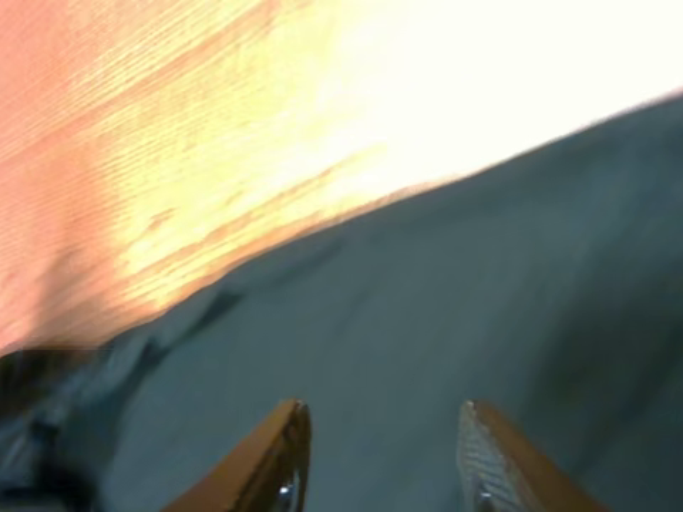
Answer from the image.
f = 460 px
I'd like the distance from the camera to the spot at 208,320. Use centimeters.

30 cm

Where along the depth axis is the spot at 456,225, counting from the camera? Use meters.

0.21 m

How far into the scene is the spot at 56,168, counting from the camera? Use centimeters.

37 cm

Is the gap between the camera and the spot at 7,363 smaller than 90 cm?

yes

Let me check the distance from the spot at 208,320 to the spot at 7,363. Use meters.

0.21 m

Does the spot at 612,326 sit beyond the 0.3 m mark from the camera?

no

